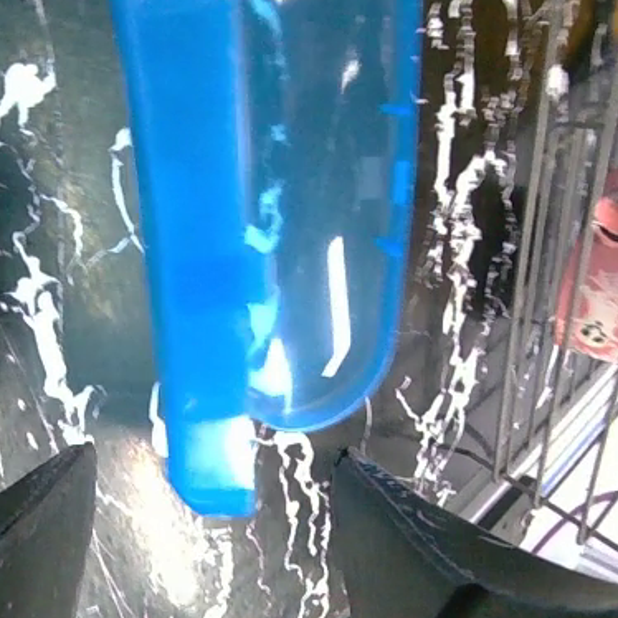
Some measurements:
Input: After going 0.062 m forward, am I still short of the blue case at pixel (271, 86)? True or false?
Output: true
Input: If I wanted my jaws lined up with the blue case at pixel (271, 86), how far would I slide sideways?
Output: Estimate: 17 mm right.
